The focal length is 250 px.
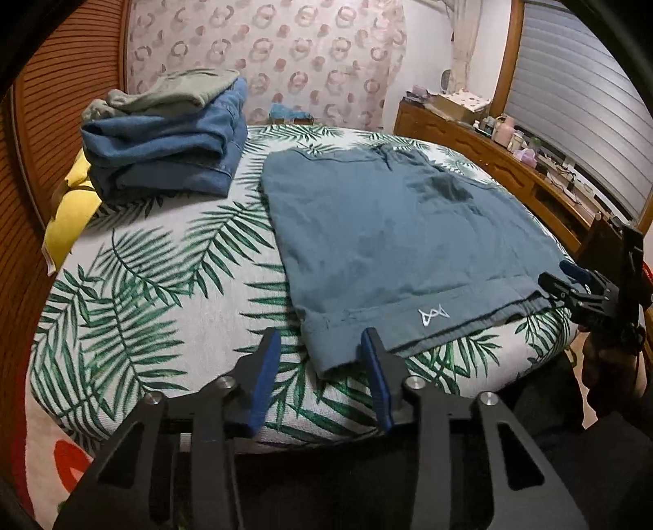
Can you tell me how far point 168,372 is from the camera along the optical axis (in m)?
0.103

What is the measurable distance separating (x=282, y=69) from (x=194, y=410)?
213.1 centimetres

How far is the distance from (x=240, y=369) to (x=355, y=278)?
0.096m

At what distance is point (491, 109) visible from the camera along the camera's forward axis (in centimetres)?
130.7

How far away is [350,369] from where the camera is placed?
12.3 cm

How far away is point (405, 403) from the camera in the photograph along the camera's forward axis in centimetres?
6.9

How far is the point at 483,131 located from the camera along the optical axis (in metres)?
1.330

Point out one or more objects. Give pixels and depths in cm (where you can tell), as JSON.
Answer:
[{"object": "yellow cloth", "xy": [69, 216]}, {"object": "leaf-print bed", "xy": [163, 285], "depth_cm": 14.0}]

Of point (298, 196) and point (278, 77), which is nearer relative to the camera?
point (298, 196)

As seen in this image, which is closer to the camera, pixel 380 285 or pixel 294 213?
pixel 380 285

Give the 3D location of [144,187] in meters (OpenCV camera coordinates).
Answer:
(-0.159, -0.079, 0.178)

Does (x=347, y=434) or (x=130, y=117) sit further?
(x=130, y=117)

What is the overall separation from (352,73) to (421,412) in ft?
7.364

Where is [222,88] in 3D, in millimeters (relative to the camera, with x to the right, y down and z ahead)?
(-111, -211, 213)

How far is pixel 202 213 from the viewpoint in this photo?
19.5cm

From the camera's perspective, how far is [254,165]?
0.270 metres

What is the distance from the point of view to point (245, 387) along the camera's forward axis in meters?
0.075

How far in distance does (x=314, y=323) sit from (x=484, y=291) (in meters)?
0.139
